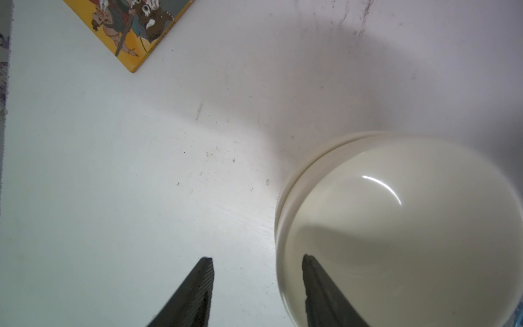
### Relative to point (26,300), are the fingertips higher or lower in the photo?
Higher

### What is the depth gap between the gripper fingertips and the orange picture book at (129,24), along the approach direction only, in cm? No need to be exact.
12

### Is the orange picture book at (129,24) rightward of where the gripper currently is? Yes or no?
No

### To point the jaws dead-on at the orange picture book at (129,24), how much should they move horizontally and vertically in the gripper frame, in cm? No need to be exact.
left by 11, then up by 11

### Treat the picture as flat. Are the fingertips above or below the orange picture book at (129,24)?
Below

